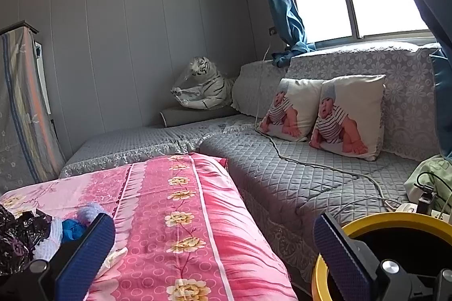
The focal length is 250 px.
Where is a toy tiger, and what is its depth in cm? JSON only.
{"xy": [212, 93], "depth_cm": 232.0}
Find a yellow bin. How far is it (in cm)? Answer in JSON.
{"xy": [396, 228], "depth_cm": 32.1}
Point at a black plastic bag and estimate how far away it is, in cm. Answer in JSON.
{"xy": [18, 235], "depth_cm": 23.3}
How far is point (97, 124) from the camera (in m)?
2.275
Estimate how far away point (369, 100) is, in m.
0.877
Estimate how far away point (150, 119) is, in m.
2.440
